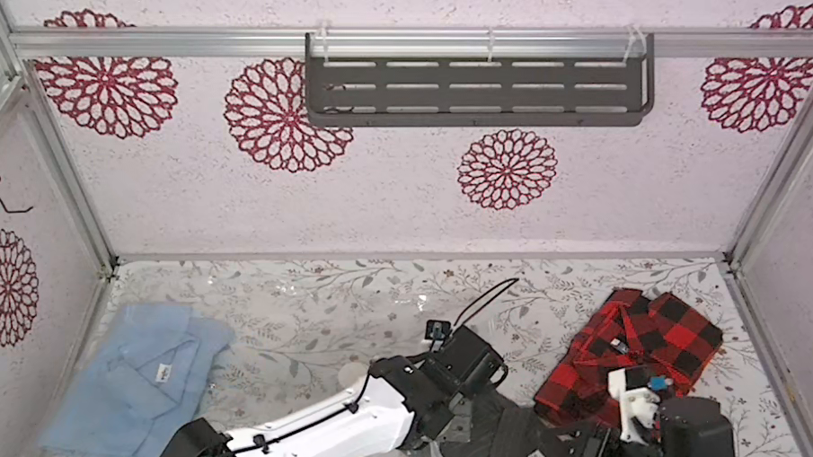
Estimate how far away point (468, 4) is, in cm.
92.6
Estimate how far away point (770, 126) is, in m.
1.077
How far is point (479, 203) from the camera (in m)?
1.204
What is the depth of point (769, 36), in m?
0.955
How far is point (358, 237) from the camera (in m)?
1.256
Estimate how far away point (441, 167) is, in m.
1.136
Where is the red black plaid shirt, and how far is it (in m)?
(665, 328), 1.089 m
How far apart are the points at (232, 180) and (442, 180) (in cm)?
36.3
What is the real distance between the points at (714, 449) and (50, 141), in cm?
102.3
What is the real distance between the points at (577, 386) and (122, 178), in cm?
82.5
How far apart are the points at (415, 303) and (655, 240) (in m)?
0.492
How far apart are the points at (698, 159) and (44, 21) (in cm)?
103.2
